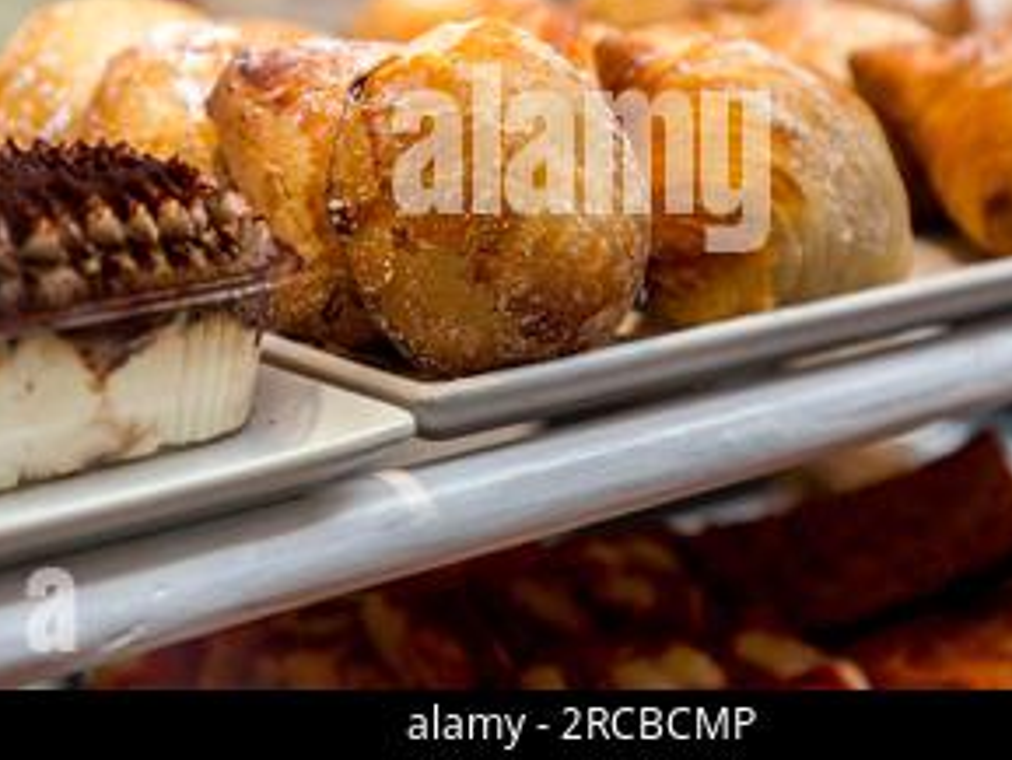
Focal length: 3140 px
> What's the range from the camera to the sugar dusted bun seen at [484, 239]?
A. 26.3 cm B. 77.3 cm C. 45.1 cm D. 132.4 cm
B
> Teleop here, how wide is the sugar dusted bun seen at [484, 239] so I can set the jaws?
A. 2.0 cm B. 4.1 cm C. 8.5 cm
C
